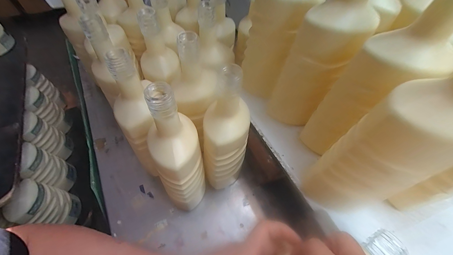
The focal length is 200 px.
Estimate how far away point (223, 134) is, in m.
0.314
